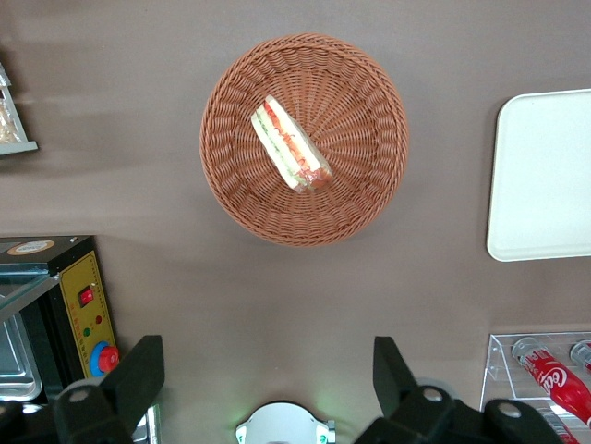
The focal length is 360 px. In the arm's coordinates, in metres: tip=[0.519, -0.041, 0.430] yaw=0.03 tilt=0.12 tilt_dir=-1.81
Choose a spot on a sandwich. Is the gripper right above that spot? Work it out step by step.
Sandwich: at (289, 146)
Where the gripper would land: (297, 183)
Error right in the image ~ -0.006 m
Error up in the image ~ 0.065 m
Image right, in the arm's axes = (cos(yaw), sin(yaw)) = (cos(0.03), sin(0.03)) = (1.000, 0.030)
Image up, in the arm's axes = (-sin(yaw), cos(yaw)) = (-0.030, 1.000)
Move = error right * image right + error up * image up = -0.006 * (1.000, 0.030) + 0.065 * (-0.030, 1.000) = (-0.008, 0.065) m
Target = tip + move = (0.519, -0.041) + (-0.008, 0.065) = (0.511, 0.024) m
Length of the move = sqrt((-0.008)**2 + 0.065**2) = 0.065 m
Lined up (within 0.02 m)? 0.065 >= 0.02, so no
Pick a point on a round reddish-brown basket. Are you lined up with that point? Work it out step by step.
Round reddish-brown basket: at (351, 102)
Where the gripper would land: (297, 183)
Error right in the image ~ 0.081 m
Error up in the image ~ 0.122 m
Image right, in the arm's axes = (cos(yaw), sin(yaw)) = (cos(0.03), sin(0.03)) = (1.000, 0.030)
Image up, in the arm's axes = (-sin(yaw), cos(yaw)) = (-0.030, 1.000)
Move = error right * image right + error up * image up = 0.081 * (1.000, 0.030) + 0.122 * (-0.030, 1.000) = (0.077, 0.124) m
Target = tip + move = (0.519, -0.041) + (0.077, 0.124) = (0.596, 0.083) m
Length of the move = sqrt(0.077**2 + 0.124**2) = 0.146 m
Lined up (within 0.02 m)? 0.146 >= 0.02, so no
